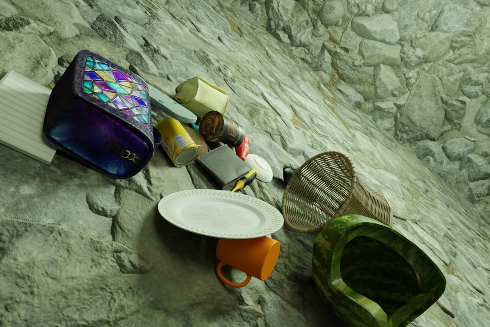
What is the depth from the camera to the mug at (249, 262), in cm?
77.6
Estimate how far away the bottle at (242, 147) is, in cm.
118.0
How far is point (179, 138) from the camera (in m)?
0.93
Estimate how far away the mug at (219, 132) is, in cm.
111.6
